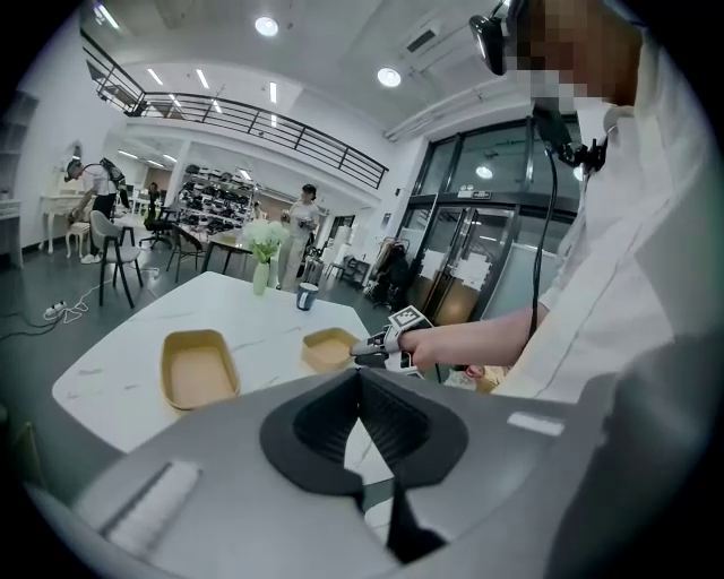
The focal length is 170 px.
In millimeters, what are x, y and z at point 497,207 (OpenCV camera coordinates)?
(2175, -1203, 2050)

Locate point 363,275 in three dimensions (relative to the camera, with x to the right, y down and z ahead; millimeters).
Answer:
(189, -254, 4358)

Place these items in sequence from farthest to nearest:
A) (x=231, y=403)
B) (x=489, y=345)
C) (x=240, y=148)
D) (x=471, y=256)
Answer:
(x=240, y=148) → (x=471, y=256) → (x=489, y=345) → (x=231, y=403)

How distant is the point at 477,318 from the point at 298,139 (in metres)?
5.193

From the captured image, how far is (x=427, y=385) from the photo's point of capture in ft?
0.259

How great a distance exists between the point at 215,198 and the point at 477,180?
5.557 m

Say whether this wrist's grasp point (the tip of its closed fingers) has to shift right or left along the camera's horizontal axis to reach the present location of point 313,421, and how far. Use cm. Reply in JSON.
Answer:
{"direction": "left", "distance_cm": 2.7}

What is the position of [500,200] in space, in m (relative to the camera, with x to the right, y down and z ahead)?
(2.169, -1.274, 1.948)

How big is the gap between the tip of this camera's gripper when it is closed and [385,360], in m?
0.247

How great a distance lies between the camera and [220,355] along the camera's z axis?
0.264m

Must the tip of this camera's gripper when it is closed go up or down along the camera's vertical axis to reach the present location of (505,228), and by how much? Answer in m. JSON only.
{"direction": "up", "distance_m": 0.870}

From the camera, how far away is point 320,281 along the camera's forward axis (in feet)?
12.446

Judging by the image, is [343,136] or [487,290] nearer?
[487,290]

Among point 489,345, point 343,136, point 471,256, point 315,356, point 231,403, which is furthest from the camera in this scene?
point 343,136

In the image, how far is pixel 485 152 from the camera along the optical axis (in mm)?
2258

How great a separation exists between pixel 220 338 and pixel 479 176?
3.889 m

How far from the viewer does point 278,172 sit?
353.3 cm

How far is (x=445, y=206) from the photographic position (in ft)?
9.634

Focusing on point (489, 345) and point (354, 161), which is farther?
point (354, 161)

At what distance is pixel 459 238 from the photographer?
8.511ft

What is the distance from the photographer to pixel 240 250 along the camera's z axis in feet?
4.223

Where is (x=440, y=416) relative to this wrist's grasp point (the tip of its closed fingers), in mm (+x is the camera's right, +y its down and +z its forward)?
(25, -2, -58)

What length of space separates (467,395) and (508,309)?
104.30 inches

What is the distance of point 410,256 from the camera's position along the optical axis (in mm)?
3503

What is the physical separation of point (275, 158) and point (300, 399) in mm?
4697

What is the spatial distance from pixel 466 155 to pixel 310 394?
4412mm
